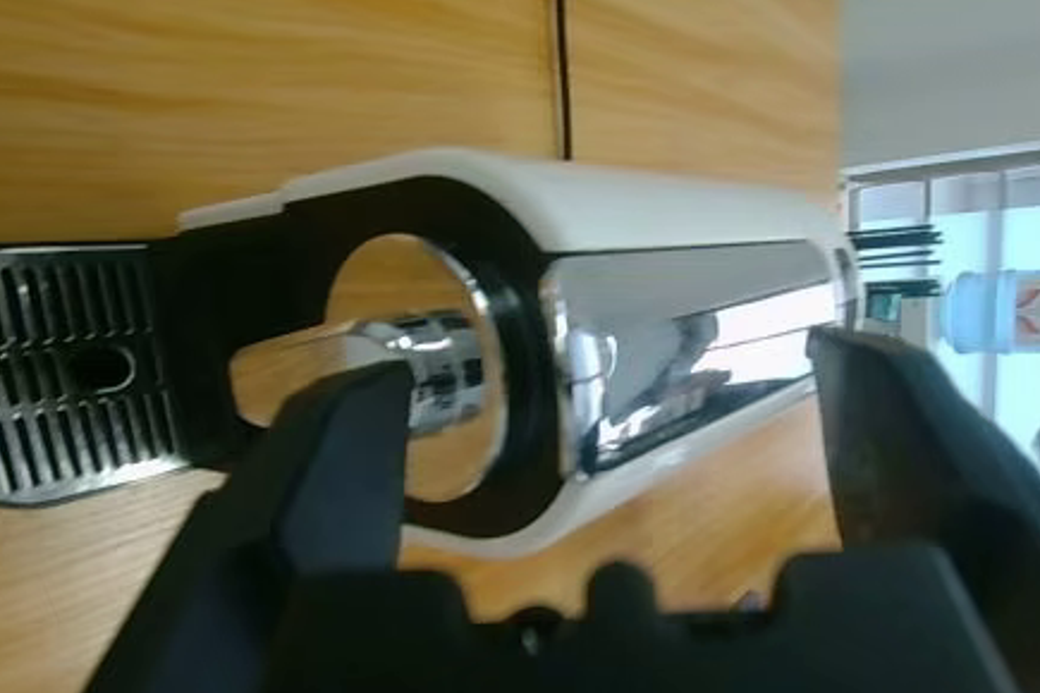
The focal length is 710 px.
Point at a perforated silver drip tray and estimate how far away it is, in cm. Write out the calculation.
Pixel: (27, 345)
Edges: (10, 248), (57, 500)
Size in pixels = sqrt((57 - 10)^2 + (500 - 248)^2) = 256 px
True size: about 8.2 cm
Depth = focal length * true size / size in pixels = 710 * 8.2 / 256 = 22.7 cm
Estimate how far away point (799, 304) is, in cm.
24.1
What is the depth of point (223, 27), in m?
0.30
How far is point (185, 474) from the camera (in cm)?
29.5
